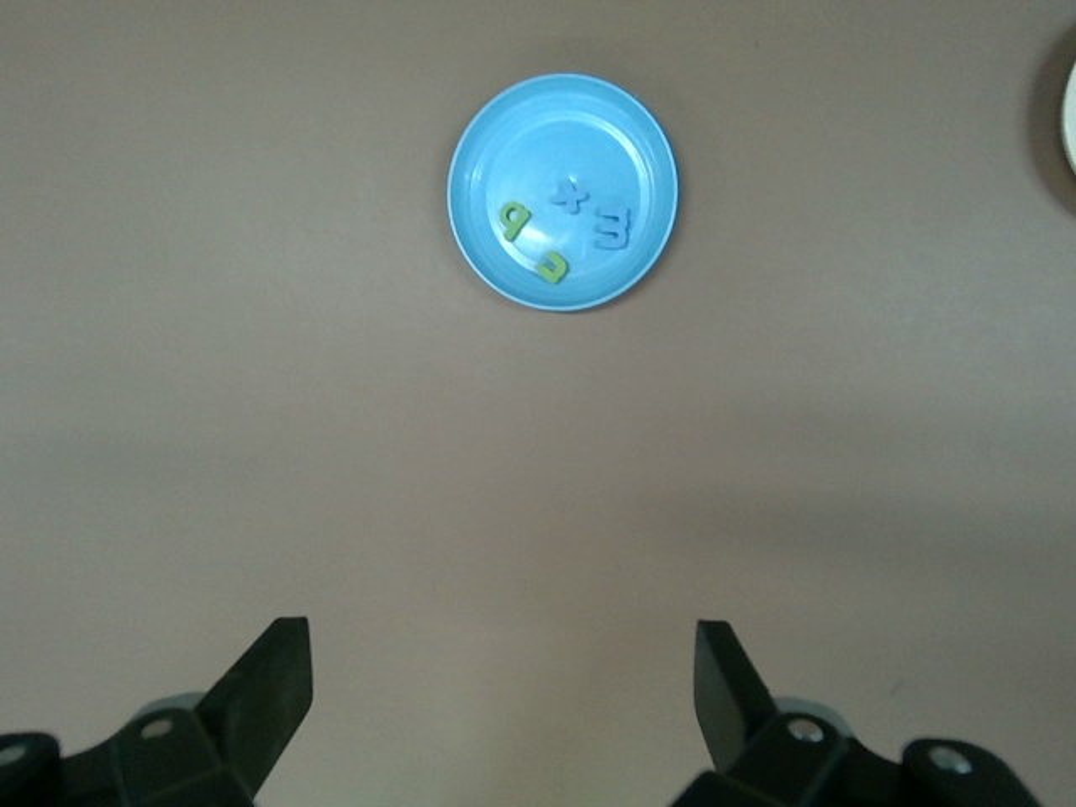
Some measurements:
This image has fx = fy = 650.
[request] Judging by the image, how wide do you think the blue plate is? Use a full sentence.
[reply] Measured across, the blue plate comes to 20.1 centimeters.
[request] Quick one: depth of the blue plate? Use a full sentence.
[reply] From where the picture was taken, the blue plate is about 57.6 centimeters away.
